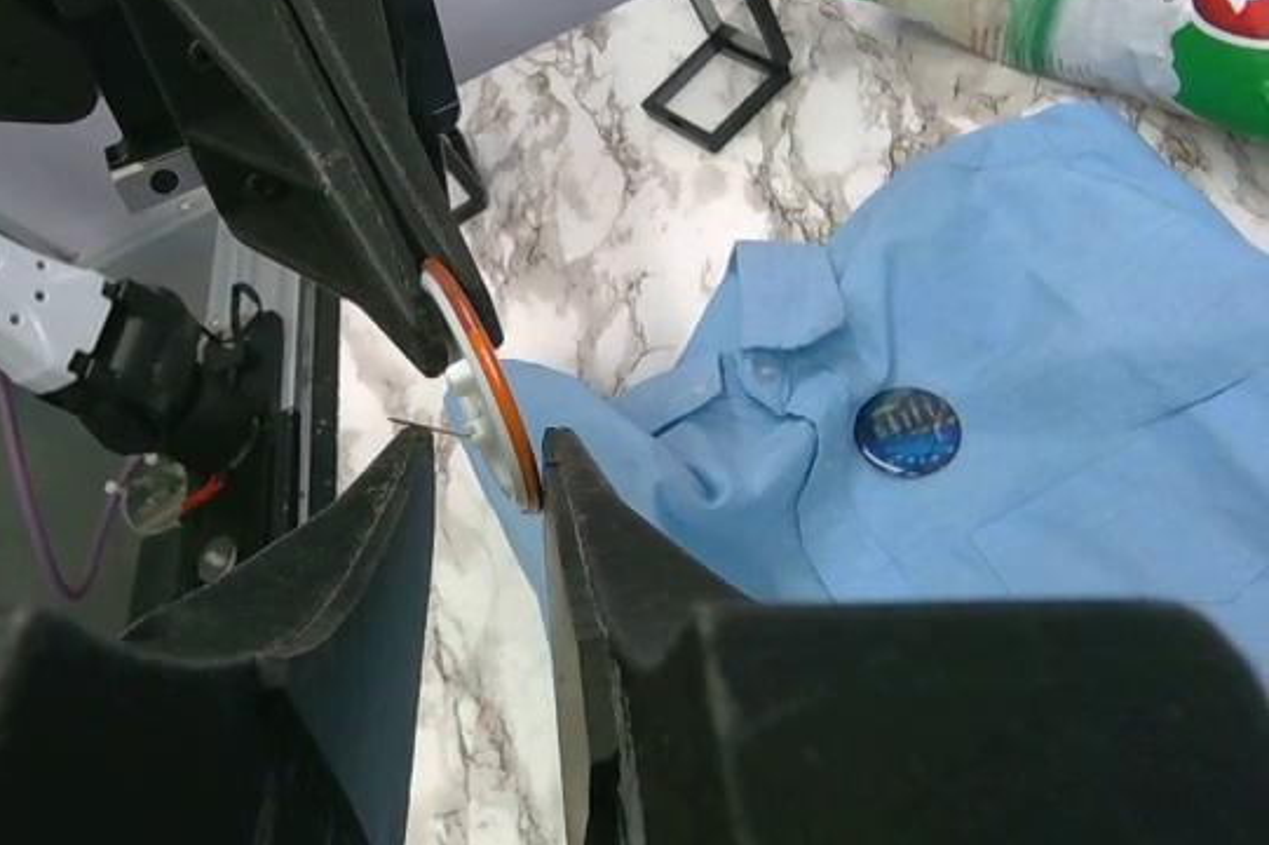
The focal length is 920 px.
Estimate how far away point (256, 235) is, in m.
0.195
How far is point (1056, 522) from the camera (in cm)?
35.1
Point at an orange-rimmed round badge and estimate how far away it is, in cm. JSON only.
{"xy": [479, 381], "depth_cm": 15.4}
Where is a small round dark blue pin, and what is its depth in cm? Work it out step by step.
Pixel: (906, 428)
Endpoints: (907, 388), (907, 475)
Size in pixels = 475 - 388 = 87 px
Physical size: about 4.0 cm
Depth = focal length * physical size / size in pixels = 920 * 4.0 / 87 = 42.3 cm
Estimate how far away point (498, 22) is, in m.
0.721
